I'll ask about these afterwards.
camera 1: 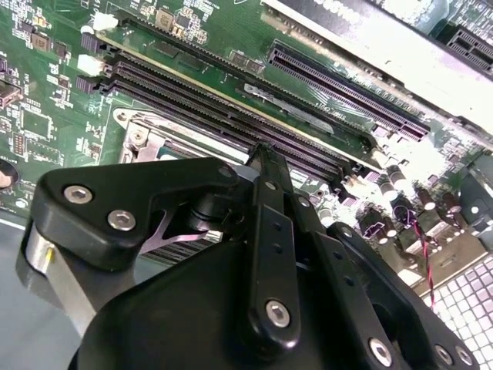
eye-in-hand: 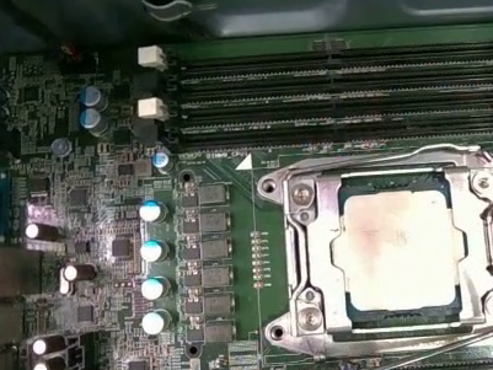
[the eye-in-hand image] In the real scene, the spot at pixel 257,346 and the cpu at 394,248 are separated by 6.3 centimetres, point to point.
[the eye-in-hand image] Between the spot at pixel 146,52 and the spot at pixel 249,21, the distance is 4.3 centimetres.
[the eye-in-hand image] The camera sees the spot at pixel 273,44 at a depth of 20.3 centimetres.
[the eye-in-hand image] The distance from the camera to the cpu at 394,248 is 17.6 centimetres.
